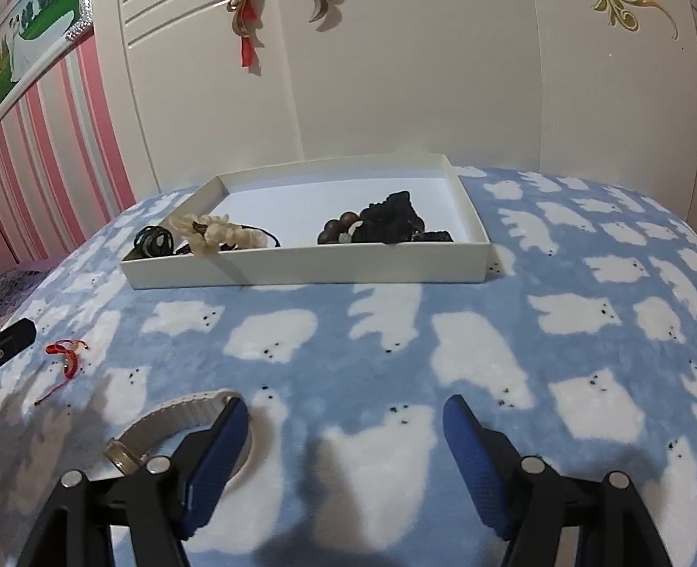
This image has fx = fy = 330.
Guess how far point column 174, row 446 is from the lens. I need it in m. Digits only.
0.141

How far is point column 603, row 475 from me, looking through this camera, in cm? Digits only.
9.9

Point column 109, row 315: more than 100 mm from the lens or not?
Yes.

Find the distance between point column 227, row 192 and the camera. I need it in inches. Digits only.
18.3

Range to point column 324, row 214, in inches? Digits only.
13.8

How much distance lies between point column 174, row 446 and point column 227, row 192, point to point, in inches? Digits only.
16.0

